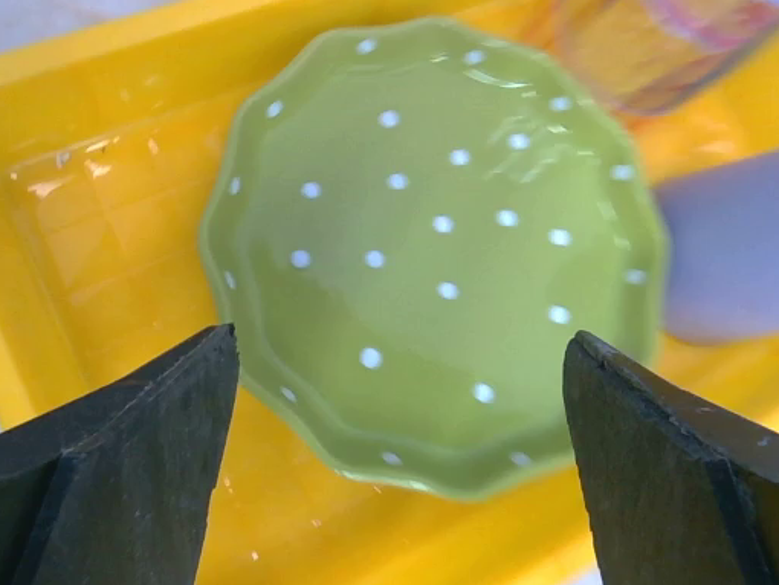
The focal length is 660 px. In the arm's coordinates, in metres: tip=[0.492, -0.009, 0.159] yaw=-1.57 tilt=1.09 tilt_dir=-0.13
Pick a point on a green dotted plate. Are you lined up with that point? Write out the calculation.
Green dotted plate: at (429, 232)
Where the gripper would land if lowered straight down: (323, 369)
Offset right in the picture ≈ 0.044 m
Offset up in the picture ≈ 0.057 m
Picture right, in the arm's axes = (cos(yaw), sin(yaw)) = (cos(-1.57), sin(-1.57)) = (0.001, -1.000)
Picture up, in the arm's axes = (-sin(yaw), cos(yaw)) = (1.000, 0.001)
Move = offset right × picture right + offset up × picture up = 0.044 × (0.001, -1.000) + 0.057 × (1.000, 0.001) = (0.057, -0.044) m
Target = tip + move = (0.492, -0.009) + (0.057, -0.044) = (0.549, -0.053) m
Length of the move = √(0.057² + (-0.044)²) = 0.072 m
Lined up (within 0.02 m)? 0.072 ≥ 0.02, so no
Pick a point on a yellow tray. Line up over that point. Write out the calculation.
Yellow tray: at (52, 144)
Where the gripper would land if lowered straight down: (323, 369)
Offset right in the picture ≈ -0.108 m
Offset up in the picture ≈ 0.088 m
Picture right, in the arm's axes = (cos(yaw), sin(yaw)) = (cos(-1.57), sin(-1.57)) = (0.001, -1.000)
Picture up, in the arm's axes = (-sin(yaw), cos(yaw)) = (1.000, 0.001)
Move = offset right × picture right + offset up × picture up = -0.108 × (0.001, -1.000) + 0.088 × (1.000, 0.001) = (0.088, 0.108) m
Target = tip + move = (0.492, -0.009) + (0.088, 0.108) = (0.580, 0.099) m
Length of the move = √(0.088² + 0.108²) = 0.139 m
Lined up before moving (within 0.02 m)? 0.139 ≥ 0.02, so no
